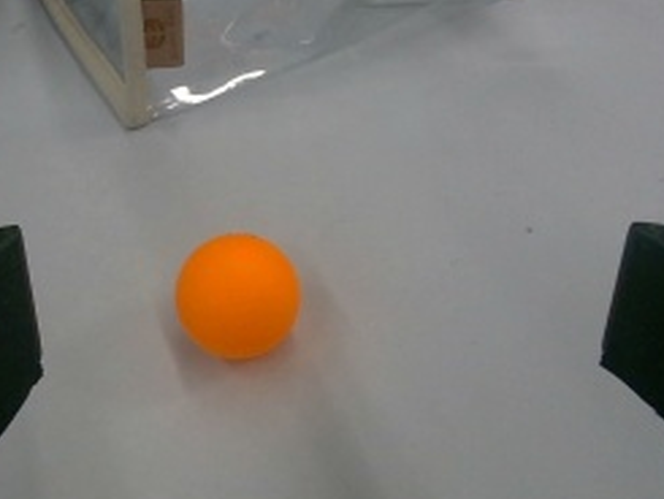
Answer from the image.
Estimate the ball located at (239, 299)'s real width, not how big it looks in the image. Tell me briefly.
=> 1.5 inches wide.
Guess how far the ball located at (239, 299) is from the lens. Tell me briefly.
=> It's 6.9 inches away.
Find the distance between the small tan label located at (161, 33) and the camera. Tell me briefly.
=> It's roughly 9.9 inches from the lens.
